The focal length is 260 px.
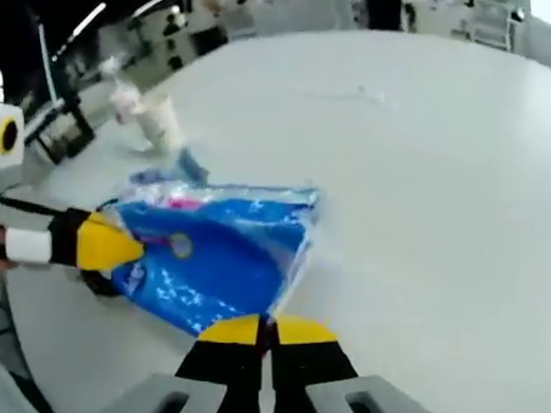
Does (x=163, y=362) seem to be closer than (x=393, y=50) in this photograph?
Yes

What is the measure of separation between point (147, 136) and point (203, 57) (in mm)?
714

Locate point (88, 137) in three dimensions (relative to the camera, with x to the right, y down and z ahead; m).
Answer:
(-0.510, -0.187, 0.554)

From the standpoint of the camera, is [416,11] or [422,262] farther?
[416,11]

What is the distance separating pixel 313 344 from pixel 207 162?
288mm

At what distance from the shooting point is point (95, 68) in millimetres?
3217

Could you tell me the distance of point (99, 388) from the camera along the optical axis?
14.2cm

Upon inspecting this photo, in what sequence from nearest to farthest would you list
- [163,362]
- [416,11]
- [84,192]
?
[163,362]
[84,192]
[416,11]

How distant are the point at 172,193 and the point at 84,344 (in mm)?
183

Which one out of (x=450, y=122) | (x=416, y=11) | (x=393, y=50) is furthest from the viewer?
(x=416, y=11)

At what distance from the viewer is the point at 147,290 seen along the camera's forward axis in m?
0.148

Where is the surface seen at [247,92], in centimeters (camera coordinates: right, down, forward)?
(-5.2, -22.2, 46.9)

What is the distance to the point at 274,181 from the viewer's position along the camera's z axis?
27.2 cm

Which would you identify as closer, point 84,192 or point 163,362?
point 163,362

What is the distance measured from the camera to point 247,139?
1.130ft

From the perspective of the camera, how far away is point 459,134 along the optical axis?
0.260m

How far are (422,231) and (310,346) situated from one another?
0.528 ft

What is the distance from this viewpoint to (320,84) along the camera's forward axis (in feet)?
1.400

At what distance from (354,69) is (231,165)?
0.342 m

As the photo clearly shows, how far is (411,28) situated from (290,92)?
275.0 centimetres

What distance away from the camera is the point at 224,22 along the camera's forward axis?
2474 mm

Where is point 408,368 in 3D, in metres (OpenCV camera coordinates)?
(0.086, 0.104, 0.125)

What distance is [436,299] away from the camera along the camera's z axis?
0.496ft
